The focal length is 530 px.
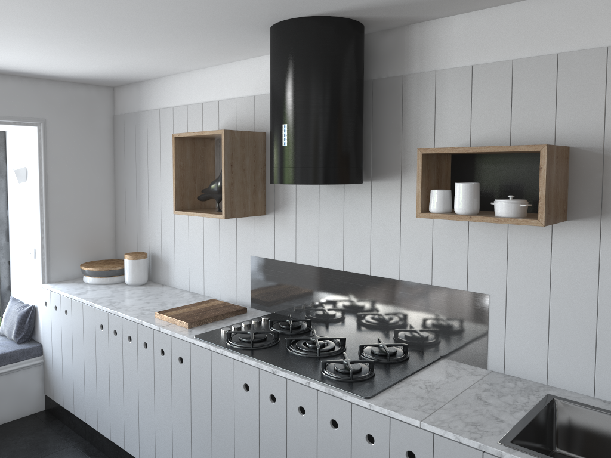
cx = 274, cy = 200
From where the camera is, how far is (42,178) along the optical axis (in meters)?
3.61

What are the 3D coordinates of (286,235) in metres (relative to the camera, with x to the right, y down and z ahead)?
(0.06, 0.18, 2.78)

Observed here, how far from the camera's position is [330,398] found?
74.6 inches

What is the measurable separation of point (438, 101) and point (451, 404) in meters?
1.16

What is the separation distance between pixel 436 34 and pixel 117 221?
2726mm

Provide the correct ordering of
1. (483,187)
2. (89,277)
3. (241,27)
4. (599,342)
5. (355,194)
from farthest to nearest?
(89,277)
(355,194)
(241,27)
(483,187)
(599,342)

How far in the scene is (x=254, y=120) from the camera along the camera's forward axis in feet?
9.56

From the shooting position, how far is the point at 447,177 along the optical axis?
2117 mm

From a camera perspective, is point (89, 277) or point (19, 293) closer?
point (89, 277)

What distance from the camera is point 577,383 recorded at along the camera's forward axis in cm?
185

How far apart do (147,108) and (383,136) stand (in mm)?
1925

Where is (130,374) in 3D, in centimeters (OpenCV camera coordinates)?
(-78, 94, 285)

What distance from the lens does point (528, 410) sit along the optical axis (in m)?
1.72

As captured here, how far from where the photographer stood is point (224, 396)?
2.31 meters

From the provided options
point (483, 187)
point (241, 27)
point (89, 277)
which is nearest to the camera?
point (483, 187)

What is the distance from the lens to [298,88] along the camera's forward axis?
2.15m

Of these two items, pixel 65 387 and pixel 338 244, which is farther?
pixel 65 387

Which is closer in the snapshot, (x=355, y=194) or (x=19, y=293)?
(x=355, y=194)

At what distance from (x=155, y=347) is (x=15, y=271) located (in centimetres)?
188

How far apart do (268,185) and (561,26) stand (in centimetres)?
154

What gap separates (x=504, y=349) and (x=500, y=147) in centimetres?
81

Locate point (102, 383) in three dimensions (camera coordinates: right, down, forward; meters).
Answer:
(-1.00, 1.06, 3.08)

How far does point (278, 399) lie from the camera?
2.08m
